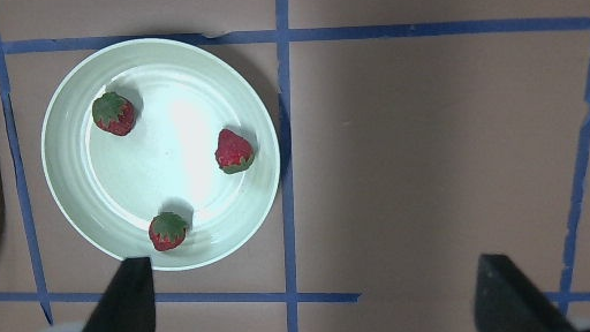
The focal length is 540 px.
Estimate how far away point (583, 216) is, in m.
0.447
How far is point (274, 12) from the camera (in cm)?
41.9
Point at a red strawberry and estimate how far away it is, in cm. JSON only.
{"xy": [113, 115], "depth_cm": 42.5}
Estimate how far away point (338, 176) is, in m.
0.454
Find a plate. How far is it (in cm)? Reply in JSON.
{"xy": [111, 182], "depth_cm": 46.7}
